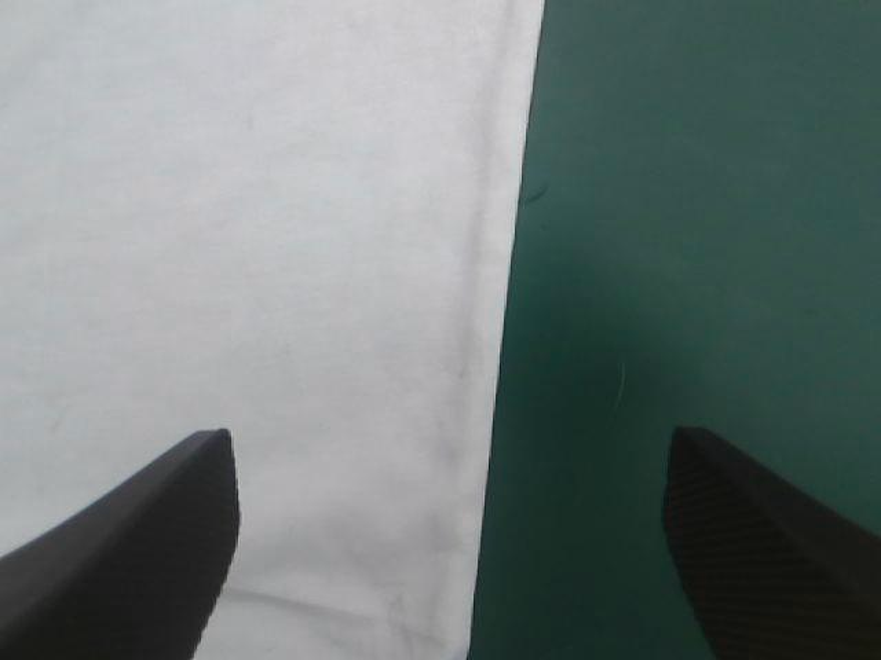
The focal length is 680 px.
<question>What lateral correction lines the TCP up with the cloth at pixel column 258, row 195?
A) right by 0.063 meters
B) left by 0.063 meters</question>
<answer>B</answer>
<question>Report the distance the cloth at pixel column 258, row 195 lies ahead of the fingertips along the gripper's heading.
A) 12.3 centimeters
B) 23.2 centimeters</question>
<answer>A</answer>
